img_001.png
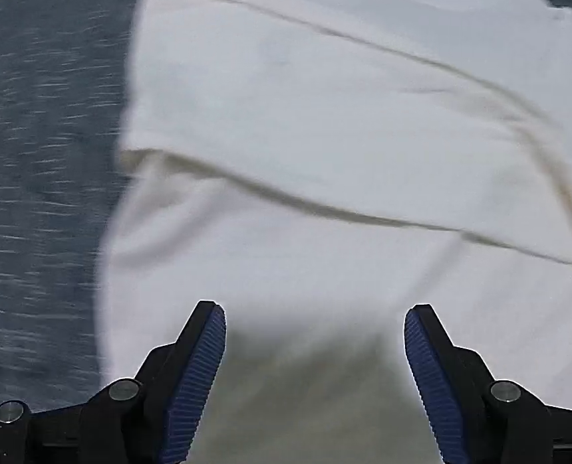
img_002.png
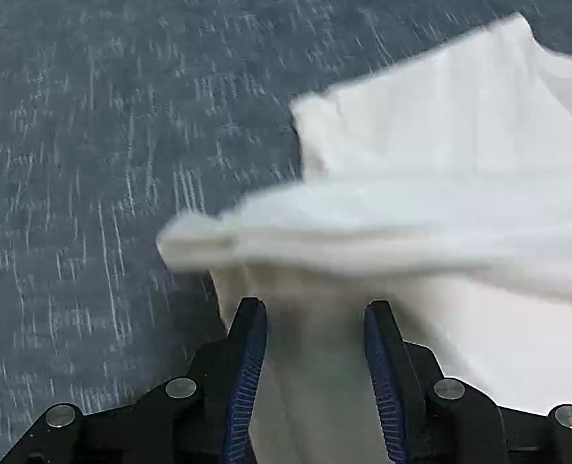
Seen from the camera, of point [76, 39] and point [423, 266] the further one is point [76, 39].
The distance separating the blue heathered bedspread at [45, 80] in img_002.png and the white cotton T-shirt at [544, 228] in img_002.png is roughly 22.7 centimetres.
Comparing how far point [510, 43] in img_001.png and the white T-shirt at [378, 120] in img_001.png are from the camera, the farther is point [510, 43] in img_001.png.
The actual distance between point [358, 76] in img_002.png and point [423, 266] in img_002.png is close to 9.4 centimetres.
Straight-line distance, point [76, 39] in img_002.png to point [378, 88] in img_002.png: 14.9 centimetres.
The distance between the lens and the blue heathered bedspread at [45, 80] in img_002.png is 15.8 centimetres.
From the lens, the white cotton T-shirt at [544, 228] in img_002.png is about 13.9 centimetres away.
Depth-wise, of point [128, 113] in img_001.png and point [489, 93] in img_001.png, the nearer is point [128, 113] in img_001.png.
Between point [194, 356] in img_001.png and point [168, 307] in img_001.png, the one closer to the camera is point [194, 356] in img_001.png.
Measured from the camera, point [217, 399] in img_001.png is 14.8 centimetres away.
